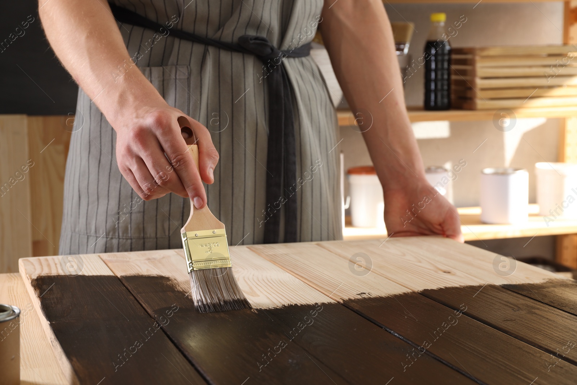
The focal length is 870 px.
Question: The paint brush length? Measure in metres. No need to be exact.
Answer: It measures roughly 0.2 m.

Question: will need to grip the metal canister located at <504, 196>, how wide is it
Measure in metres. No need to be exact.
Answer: About 0.1 m.

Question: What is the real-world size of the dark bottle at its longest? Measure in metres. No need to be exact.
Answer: Estimated 0.2 m.

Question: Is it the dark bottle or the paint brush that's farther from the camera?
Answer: I'd go with the dark bottle.

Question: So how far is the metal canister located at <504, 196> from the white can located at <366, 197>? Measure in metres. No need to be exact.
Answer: Close to 0.3 m.

